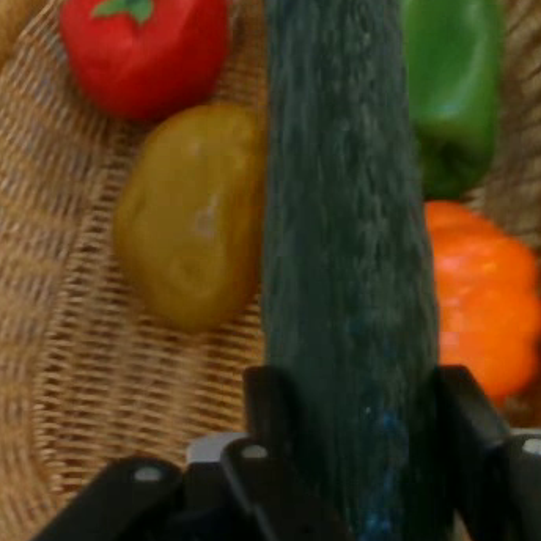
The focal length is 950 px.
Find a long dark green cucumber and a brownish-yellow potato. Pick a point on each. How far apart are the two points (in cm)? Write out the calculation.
Long dark green cucumber: at (340, 194), depth ≈ 17.7 cm
Brownish-yellow potato: at (191, 216), depth ≈ 37.0 cm
Difference in the image plane ≈ 2.7 cm
Depth difference = 37.0 - 17.7 = 19.3 cm
Total distance = √(difference in the image plane² + depth difference²) = √(2.7² + 19.3²) = 19.5 cm
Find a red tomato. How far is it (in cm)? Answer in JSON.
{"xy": [147, 21], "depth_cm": 39.8}
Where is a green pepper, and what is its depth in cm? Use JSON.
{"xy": [450, 54], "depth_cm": 35.1}
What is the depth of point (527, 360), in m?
0.31
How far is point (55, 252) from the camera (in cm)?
42.9
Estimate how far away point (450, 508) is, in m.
0.16
